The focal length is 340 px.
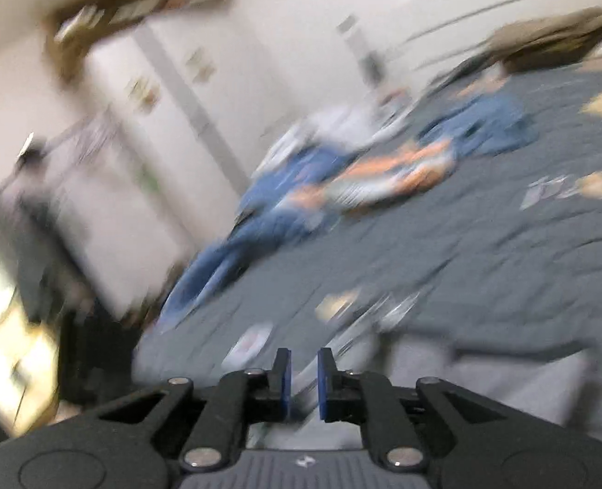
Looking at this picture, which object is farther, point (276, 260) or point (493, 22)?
point (493, 22)

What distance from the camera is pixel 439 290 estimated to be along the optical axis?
0.370 metres

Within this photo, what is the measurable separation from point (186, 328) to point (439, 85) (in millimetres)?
1504

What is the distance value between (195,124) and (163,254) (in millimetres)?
938

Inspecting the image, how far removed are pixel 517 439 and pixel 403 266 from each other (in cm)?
40.6

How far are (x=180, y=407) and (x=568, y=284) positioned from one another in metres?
0.350

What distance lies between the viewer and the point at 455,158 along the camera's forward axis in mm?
655

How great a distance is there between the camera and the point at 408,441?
0.057 m

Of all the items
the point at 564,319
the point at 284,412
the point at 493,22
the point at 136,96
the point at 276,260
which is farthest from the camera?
the point at 136,96

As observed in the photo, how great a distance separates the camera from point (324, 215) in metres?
0.706

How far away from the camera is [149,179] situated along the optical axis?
2157 mm

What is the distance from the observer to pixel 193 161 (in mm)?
2086

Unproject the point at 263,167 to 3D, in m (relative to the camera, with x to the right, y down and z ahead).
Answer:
(-0.147, -0.307, 1.343)

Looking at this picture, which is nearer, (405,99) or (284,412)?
(284,412)

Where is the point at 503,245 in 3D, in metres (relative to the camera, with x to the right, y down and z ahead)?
(0.245, -0.003, 0.367)

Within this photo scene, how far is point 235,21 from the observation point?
2.264m

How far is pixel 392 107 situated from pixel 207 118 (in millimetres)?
1177

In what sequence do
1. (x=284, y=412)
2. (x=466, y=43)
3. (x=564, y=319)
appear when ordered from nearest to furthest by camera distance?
(x=284, y=412), (x=564, y=319), (x=466, y=43)

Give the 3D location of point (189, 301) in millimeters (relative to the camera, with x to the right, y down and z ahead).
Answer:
(-255, 127, 752)

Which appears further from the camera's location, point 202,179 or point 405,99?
point 202,179

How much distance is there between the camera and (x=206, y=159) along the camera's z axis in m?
2.138

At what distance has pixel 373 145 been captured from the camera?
44.16 inches

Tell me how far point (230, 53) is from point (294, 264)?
222.5 centimetres
